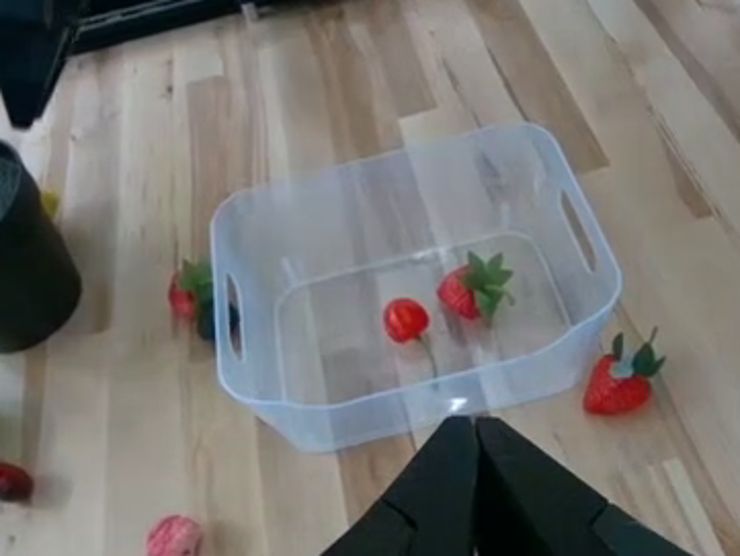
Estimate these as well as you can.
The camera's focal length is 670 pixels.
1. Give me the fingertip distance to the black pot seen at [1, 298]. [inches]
14.9
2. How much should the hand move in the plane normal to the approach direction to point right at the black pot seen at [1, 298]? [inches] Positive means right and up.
[-10.2, -2.2]
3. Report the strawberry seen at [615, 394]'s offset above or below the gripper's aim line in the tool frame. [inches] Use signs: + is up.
-3.6
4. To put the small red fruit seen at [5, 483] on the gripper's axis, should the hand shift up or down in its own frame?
down
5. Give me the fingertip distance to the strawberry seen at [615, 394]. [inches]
9.9
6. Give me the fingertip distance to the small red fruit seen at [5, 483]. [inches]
13.9
